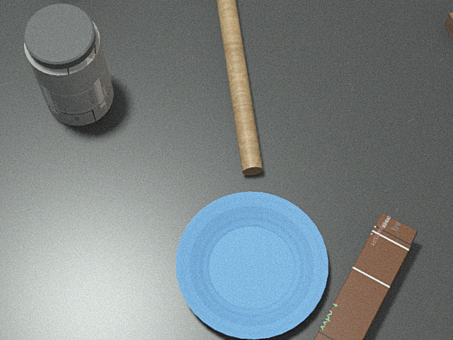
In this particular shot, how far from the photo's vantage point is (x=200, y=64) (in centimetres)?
107.6

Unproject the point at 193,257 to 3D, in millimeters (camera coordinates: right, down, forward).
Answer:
(-37, 99, 964)

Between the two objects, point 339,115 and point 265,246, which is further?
point 339,115

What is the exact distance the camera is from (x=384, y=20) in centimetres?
110.2

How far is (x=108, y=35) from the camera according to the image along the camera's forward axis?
1.092 metres

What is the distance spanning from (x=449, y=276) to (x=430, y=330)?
0.067 meters

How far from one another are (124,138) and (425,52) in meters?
0.398

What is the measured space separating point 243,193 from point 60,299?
24.0cm

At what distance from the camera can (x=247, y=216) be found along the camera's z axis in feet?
3.239

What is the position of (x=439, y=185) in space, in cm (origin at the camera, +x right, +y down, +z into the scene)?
(25.5, 1.8, 101.3)

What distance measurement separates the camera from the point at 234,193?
986 mm

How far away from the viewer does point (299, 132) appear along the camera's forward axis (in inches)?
40.92

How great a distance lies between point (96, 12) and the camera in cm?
110.5

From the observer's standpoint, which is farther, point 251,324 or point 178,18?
point 178,18

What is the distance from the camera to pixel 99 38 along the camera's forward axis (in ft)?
3.074

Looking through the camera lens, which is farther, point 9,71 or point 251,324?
point 9,71

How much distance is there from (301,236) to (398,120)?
7.84 inches
